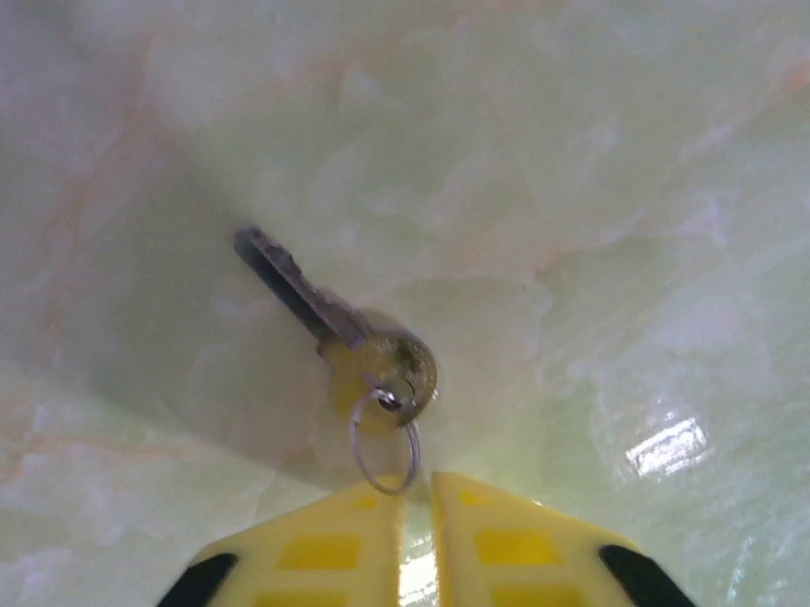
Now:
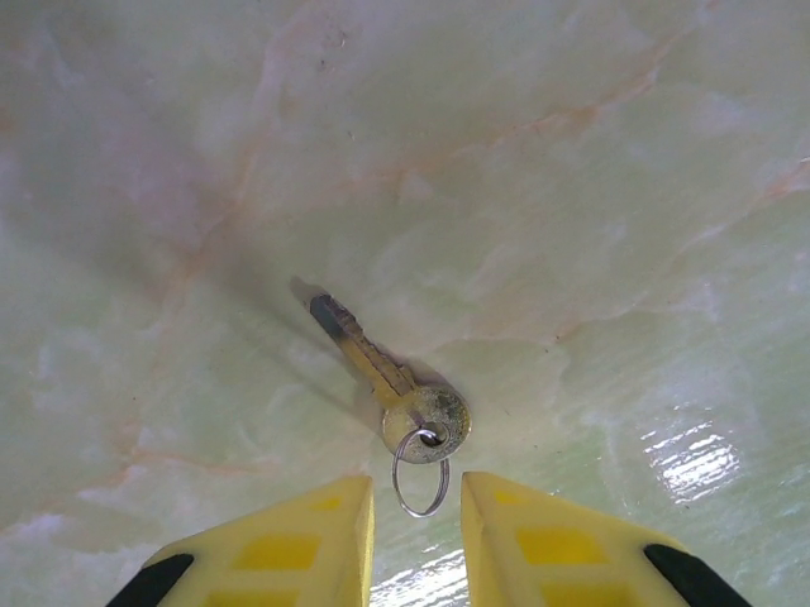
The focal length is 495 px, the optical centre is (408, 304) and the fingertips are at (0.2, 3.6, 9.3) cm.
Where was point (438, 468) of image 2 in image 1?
[403, 436]
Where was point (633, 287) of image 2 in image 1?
[625, 207]
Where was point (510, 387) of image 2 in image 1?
[483, 335]
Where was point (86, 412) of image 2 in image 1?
out of view
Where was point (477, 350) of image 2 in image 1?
[442, 292]
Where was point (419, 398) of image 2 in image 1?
[375, 352]
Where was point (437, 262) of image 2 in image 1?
[389, 182]
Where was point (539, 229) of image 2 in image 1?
[512, 136]
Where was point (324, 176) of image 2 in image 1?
[244, 74]
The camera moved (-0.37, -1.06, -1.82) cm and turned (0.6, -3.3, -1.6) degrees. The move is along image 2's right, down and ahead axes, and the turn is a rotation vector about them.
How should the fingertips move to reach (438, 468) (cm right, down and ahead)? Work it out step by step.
In image 1: (403, 436)
Lens distortion: small
Corrected for the turn = (403, 436) rotated by (-0.6, 3.3, 1.6) degrees = (428, 442)
Shift in y = 442 - 468 = -26 px
Pixels from centre = 442 - 304 = 138 px
Depth = (focal length * move down - pixels from centre * move ahead) / shift = (495 * (-1.06) - 138 * (-1.82)) / (-26) = (-524.7 - (-251.16)) / (-26) = -273.54 / (-26) = 10.5 cm
Right of the camera = (x - centre x) * depth / focal length = (438 - 408) * 10.5 / 495 = 0.6 cm
Down from the camera = (y - centre y) * depth / focal length = (468 - 304) * 10.5 / 495 = 3.5 cm
From the fingertips = (right, down, depth) - fingertips = (0.6, 3.5, 10.5) - (0.2, 3.6, 9.3) = (0.4, -0.1, 1.2) cm
Between the fingers? maybe
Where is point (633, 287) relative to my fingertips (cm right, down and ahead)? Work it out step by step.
In image 1: (625, 207)
Lens distortion: small
Corrected for the turn = (625, 207) rotated by (-0.6, 3.3, 1.6) degrees = (662, 216)
Shift in y = 216 - 287 = -71 px
Pixels from centre = 216 - 304 = -88 px
Depth = (focal length * move down - pixels from centre * move ahead) / shift = (495 * (-1.06) - (-88) * (-1.82)) / (-71) = (-524.7 - 160.16) / (-71) = -684.86 / (-71) = 9.6 cm
Right of the camera = (x - centre x) * depth / focal length = (633 - 408) * 9.6 / 495 = 4.4 cm
Down from the camera = (y - centre y) * depth / focal length = (287 - 304) * 9.6 / 495 = -0.3 cm
From the fingertips = (right, down, depth) - fingertips = (4.4, -0.3, 9.6) - (0.2, 3.6, 9.3) = (4.2, -3.9, 0.3) cm
Between the fingers? no
